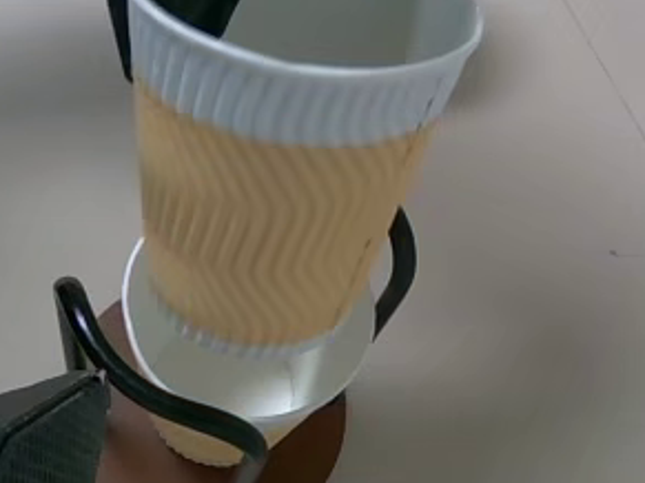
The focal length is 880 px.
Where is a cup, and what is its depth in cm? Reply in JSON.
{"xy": [287, 125], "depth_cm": 15.5}
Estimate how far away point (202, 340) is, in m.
0.21
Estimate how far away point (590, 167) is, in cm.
41.5
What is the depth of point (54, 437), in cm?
8.5
